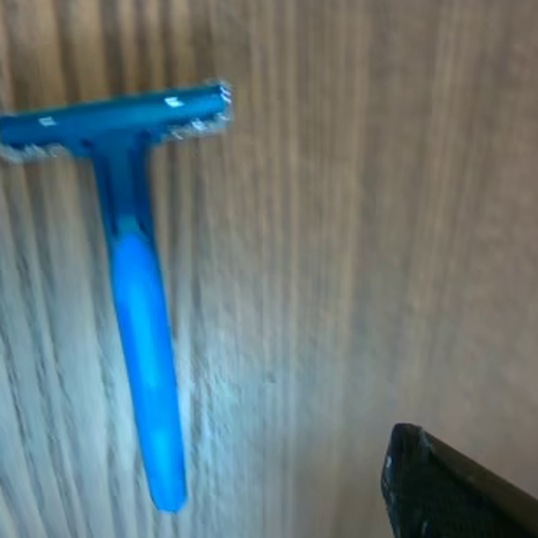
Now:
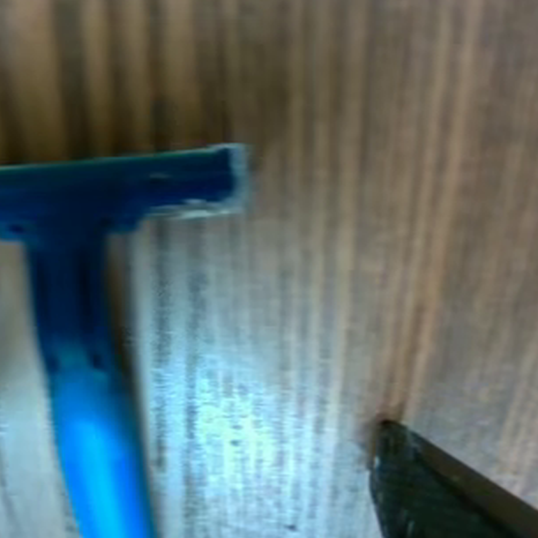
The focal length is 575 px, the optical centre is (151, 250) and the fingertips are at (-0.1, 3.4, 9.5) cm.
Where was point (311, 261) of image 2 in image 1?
[272, 165]
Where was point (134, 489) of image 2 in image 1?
[165, 328]
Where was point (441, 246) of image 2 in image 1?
[356, 148]
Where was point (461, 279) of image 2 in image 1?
[373, 171]
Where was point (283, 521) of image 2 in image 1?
[264, 370]
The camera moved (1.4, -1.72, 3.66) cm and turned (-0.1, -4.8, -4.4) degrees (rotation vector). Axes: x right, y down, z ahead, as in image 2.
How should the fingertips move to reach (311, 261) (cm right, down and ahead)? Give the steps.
Same point in image 1: (272, 165)
Lens distortion: small
With the camera's turn undone = (272, 165) rotated by (0.1, 4.8, 4.4) degrees = (330, 174)
Shift in y = 174 - 261 = -87 px
Pixels from centre = 174 - 250 = -76 px
Depth = (focal length * move down - pixels from centre * move ahead) / shift = (575 * (-1.72) - (-76) * 3.66) / (-87) = (-989 - (-278.16)) / (-87) = -710.84 / (-87) = 8.2 cm
Right of the camera = (x - centre x) * depth / focal length = (311 - 151) * 8.2 / 575 = 2.3 cm
Down from the camera = (y - centre y) * depth / focal length = (261 - 250) * 8.2 / 575 = 0.2 cm
Offset = (right, down, depth) - fingertips = (2.3, 0.2, 8.2) - (-0.1, 3.4, 9.5) = (2.4, -3.2, -1.3) cm
Between the fingers? no
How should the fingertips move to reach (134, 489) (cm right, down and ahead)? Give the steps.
Same point in image 1: (165, 328)
Lens distortion: small
With the camera's turn undone = (165, 328) rotated by (0.1, 4.8, 4.4) degrees = (207, 330)
Shift in y = 330 - 489 = -159 px
Pixels from centre = 330 - 250 = 80 px
Depth = (focal length * move down - pixels from centre * move ahead) / shift = (575 * (-1.72) - 80 * 3.66) / (-159) = (-989 - 292.8) / (-159) = -1281.8 / (-159) = 8.1 cm
Right of the camera = (x - centre x) * depth / focal length = (134 - 151) * 8.1 / 575 = -0.2 cm
Down from the camera = (y - centre y) * depth / focal length = (489 - 250) * 8.1 / 575 = 3.4 cm
Offset = (right, down, depth) - fingertips = (-0.2, 3.4, 8.1) - (-0.1, 3.4, 9.5) = (-0.1, 0.0, -1.4) cm
Between the fingers? yes
